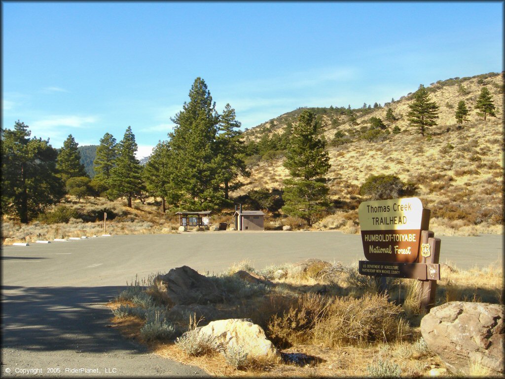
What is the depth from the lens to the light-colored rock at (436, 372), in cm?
521.5
